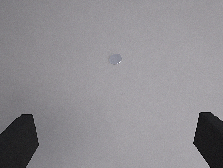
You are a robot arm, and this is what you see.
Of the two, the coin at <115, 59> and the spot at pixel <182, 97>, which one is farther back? the coin at <115, 59>
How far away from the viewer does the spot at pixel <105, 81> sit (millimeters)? 280 millimeters
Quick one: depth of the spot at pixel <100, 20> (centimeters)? 34.4 centimeters
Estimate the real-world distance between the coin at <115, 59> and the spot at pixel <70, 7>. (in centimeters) 19.8 centimeters
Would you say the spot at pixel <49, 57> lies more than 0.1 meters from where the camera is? yes
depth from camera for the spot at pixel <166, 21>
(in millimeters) 299 millimeters
